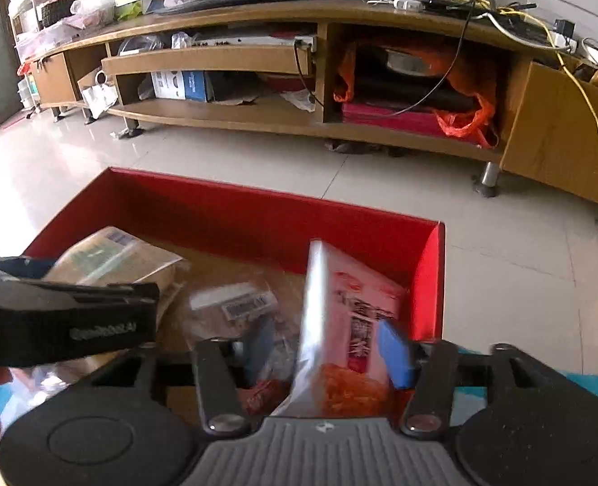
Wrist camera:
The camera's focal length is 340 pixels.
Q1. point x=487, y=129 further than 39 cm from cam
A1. Yes

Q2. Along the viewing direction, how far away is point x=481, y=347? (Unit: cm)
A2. ~45.8 cm

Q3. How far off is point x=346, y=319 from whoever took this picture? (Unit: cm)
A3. ~18.3 cm

